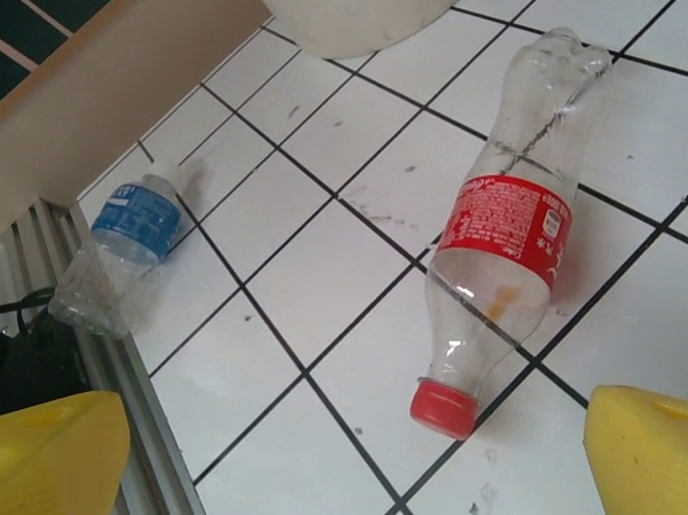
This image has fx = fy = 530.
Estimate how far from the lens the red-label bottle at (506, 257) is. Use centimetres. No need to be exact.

25 cm

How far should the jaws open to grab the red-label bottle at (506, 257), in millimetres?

58 mm

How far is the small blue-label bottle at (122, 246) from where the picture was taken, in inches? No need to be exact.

17 in

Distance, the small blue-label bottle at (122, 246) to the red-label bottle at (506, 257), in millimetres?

318 mm

